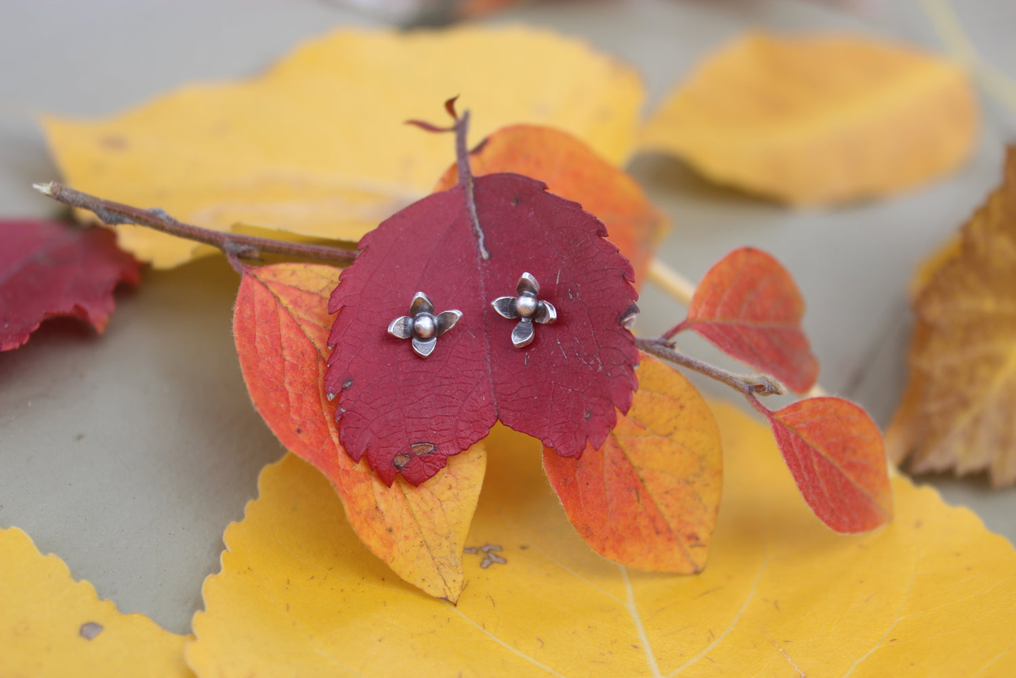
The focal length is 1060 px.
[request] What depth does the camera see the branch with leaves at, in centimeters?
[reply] 13.2
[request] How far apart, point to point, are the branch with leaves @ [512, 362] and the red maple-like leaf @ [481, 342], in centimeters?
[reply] 0.5
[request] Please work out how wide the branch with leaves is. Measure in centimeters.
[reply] 6.0
